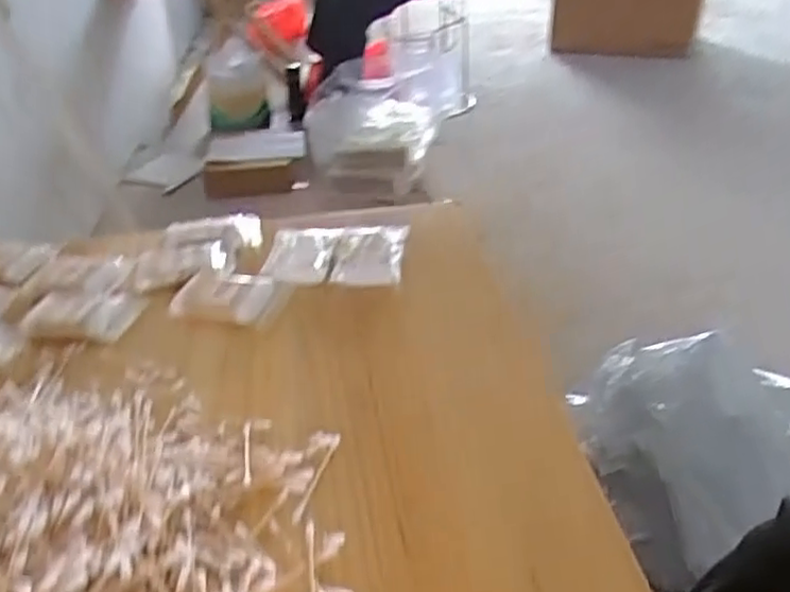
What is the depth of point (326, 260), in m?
0.671
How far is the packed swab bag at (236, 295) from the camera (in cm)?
62.1
